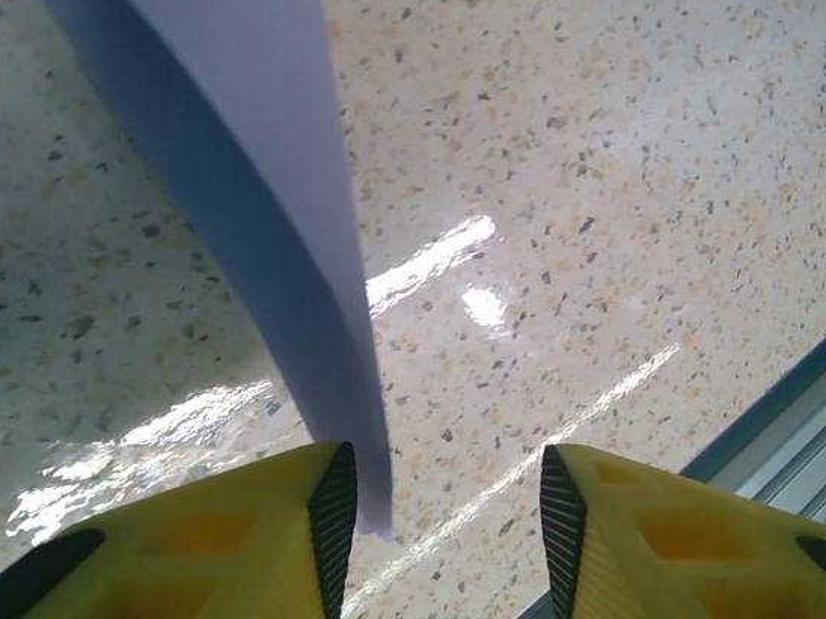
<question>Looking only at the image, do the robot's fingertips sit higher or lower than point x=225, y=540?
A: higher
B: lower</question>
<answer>A</answer>
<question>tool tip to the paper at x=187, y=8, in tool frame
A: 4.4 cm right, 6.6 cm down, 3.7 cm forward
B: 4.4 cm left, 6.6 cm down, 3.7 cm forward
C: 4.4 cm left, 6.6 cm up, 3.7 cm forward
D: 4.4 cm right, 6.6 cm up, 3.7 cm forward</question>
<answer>C</answer>
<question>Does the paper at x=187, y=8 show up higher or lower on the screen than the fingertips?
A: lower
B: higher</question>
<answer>B</answer>
